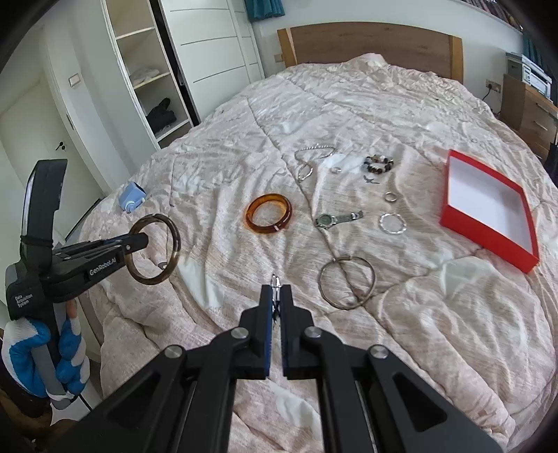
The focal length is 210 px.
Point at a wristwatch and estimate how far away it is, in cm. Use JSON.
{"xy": [337, 219], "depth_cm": 30.2}
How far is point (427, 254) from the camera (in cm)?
22.0
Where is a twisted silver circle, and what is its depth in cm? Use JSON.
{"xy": [393, 223], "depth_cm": 26.8}
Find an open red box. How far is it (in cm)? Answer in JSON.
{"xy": [450, 206], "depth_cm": 21.4}
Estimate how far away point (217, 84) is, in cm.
120.1
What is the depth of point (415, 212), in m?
0.265
